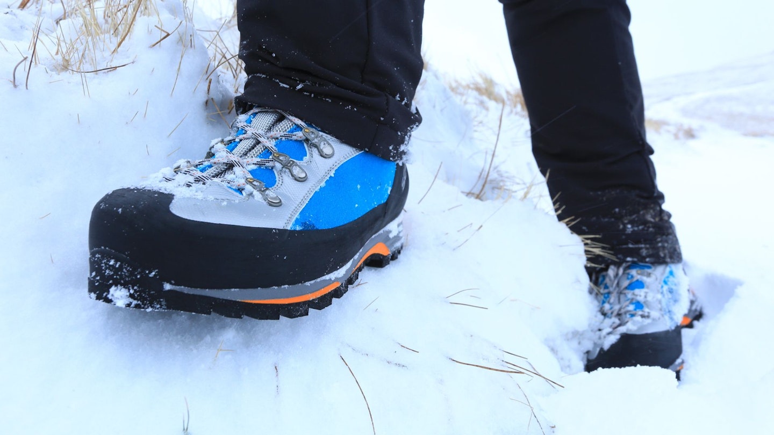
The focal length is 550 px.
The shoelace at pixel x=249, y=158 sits 17.5 inches from the camera.
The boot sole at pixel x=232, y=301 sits 15.4 inches from the camera.
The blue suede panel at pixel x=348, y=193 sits 18.4 inches from the camera.
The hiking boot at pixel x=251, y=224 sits 15.8 inches from the camera.
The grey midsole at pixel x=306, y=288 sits 16.8 inches from the camera.
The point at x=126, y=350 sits 14.9 inches from the camera.
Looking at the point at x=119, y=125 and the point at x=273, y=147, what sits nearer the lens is the point at x=273, y=147.
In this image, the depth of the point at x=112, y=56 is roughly 22.8 inches.
